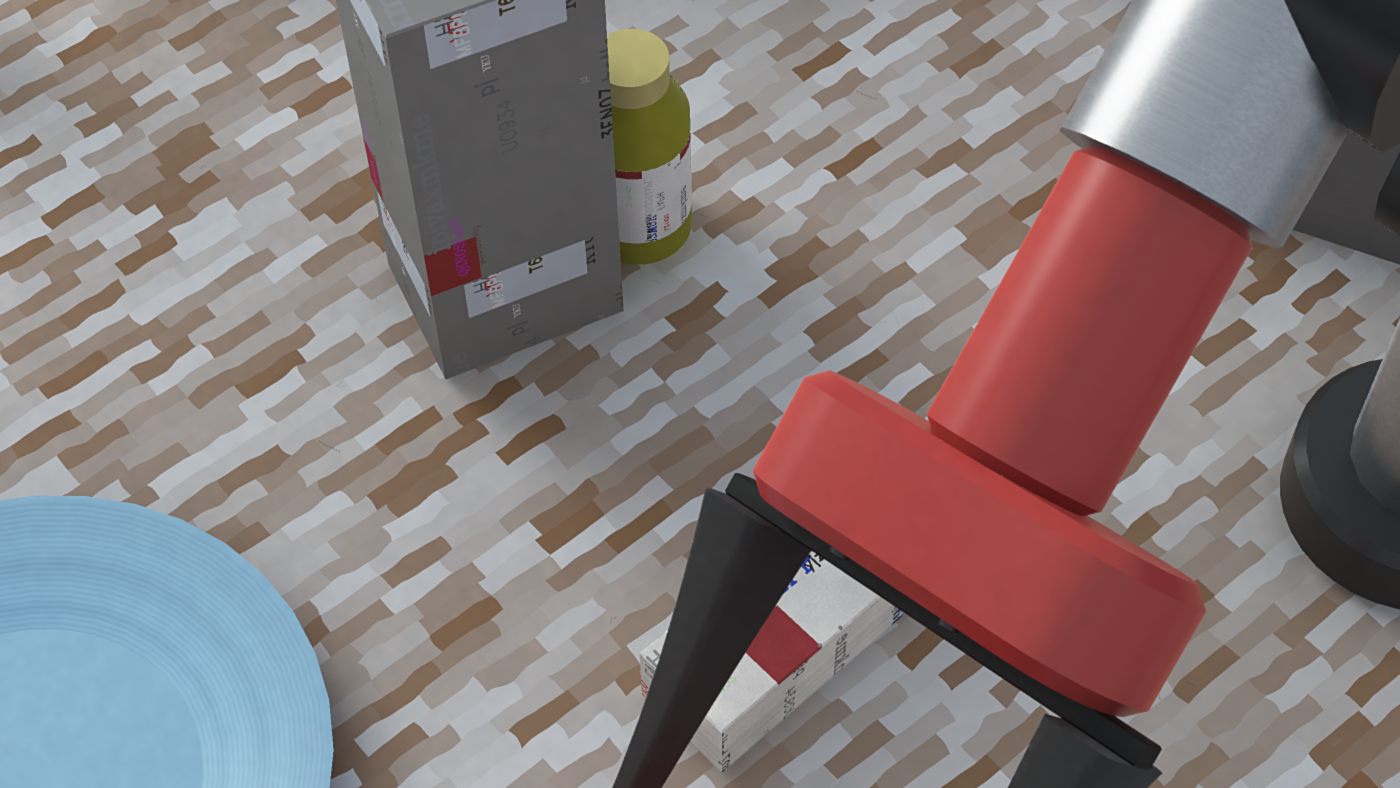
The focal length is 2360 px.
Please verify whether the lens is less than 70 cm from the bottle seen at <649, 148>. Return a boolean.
false

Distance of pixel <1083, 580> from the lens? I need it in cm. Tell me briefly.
It's about 50.1 cm away.

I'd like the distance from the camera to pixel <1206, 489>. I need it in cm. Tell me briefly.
Roughly 92.6 cm.

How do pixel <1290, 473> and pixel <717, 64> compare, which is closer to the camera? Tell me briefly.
Pixel <1290, 473> is nearer.

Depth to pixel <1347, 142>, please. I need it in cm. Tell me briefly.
I'd estimate 94.1 cm.

